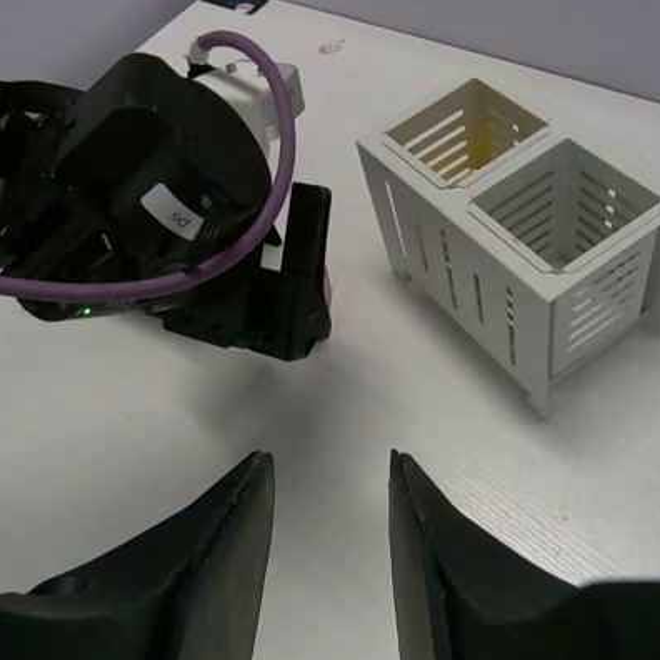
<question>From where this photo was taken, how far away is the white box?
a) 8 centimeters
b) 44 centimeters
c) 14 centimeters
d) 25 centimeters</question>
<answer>b</answer>
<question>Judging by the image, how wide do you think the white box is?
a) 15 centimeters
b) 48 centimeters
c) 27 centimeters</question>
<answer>a</answer>
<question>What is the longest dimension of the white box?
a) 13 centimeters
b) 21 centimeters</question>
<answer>b</answer>
